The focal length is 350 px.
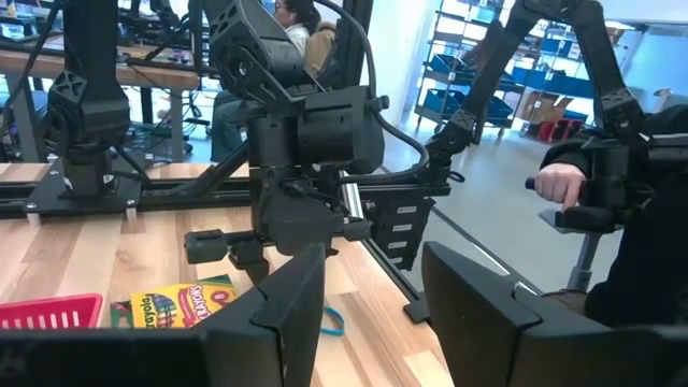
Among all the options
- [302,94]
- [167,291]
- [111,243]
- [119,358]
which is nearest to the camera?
[119,358]

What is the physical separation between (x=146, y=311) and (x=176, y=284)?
0.185 ft

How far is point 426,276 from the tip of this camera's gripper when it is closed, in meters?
0.016

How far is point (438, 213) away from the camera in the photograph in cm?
264.6

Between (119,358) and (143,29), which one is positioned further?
(143,29)

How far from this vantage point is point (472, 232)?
2.460 m

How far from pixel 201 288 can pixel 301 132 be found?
20.3 cm

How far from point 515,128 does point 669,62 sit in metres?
1.808

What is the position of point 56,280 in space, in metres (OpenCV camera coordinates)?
(-0.306, 0.088, 0.364)

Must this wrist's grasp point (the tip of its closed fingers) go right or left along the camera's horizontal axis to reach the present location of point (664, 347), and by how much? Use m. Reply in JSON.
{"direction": "right", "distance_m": 0.023}

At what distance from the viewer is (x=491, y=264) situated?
212.0cm

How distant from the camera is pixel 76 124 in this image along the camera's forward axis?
0.415 metres

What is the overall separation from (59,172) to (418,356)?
0.567m

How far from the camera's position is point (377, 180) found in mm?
702

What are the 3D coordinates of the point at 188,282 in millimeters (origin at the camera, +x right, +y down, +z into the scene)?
(-179, 97, 394)

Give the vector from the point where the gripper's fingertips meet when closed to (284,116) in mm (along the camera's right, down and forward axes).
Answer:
(-64, -89, 195)

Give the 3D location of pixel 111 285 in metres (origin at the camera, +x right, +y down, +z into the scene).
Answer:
(-0.252, 0.095, 0.369)

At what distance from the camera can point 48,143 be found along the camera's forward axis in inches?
17.21

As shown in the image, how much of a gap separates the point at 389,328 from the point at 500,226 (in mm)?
2511

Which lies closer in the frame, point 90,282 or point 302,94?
point 302,94

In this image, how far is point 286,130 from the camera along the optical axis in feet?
1.027

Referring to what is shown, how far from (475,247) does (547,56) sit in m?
3.771

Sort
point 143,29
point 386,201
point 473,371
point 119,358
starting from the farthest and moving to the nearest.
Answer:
point 143,29 > point 386,201 > point 473,371 > point 119,358

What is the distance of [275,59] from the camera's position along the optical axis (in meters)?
0.304

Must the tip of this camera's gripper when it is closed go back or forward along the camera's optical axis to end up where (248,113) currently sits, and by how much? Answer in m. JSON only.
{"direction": "forward", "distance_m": 0.211}

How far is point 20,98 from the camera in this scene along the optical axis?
58.76 inches
